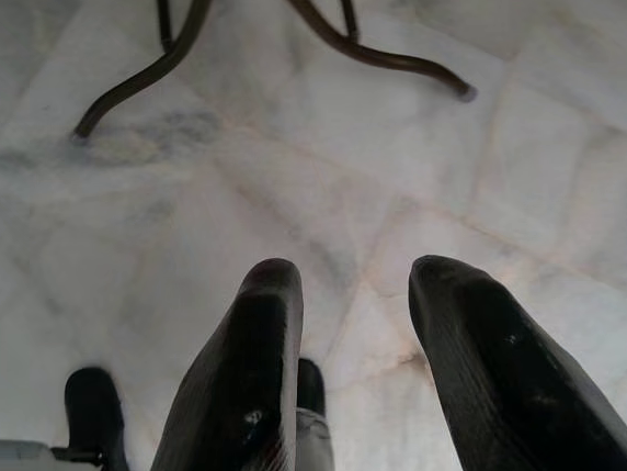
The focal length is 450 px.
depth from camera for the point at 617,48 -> 83.0 cm
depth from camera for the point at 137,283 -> 64.3 cm
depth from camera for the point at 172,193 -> 67.1 cm
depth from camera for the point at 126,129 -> 70.0 cm
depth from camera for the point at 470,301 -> 7.2 cm
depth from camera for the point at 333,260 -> 65.3 cm
